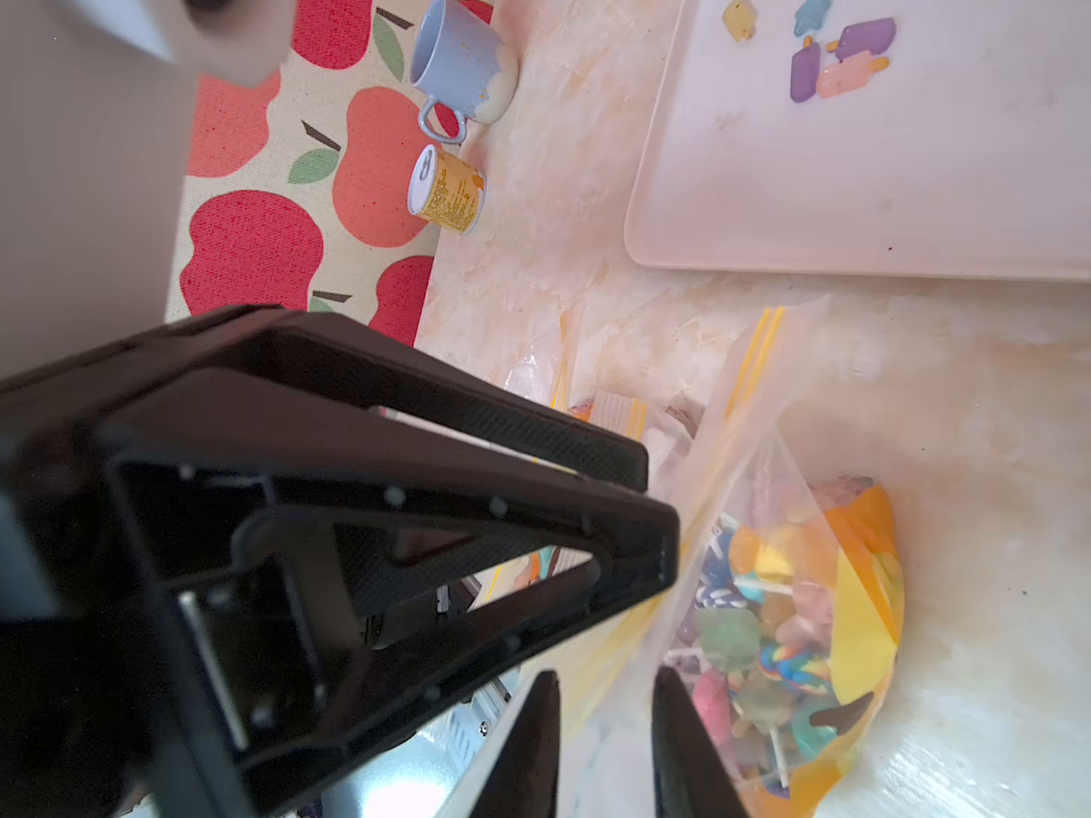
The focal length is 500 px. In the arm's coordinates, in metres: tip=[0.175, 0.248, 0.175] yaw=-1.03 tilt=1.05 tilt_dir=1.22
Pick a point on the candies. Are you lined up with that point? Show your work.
Candies: at (771, 640)
Going straight down, the gripper lands at: (602, 699)
Offset right in the image ≈ -0.026 m (measured parallel to the ground, though from here the point appears right of the landing spot)
Offset up in the image ≈ 0.000 m
Image right, in the arm's axes = (cos(yaw), sin(yaw)) = (cos(-1.03), sin(-1.03)) = (0.515, -0.857)
Image up, in the arm's axes = (-sin(yaw), cos(yaw)) = (0.857, 0.515)
Move = offset right × image right + offset up × image up = -0.026 × (0.515, -0.857) + 0.000 × (0.857, 0.515) = (-0.013, 0.022) m
Target = tip + move = (0.175, 0.248) + (-0.013, 0.022) = (0.162, 0.270) m
Length of the move = √((-0.013)² + 0.022²) = 0.026 m
Lined up (within 0.02 m)? 0.026 ≥ 0.02, so no
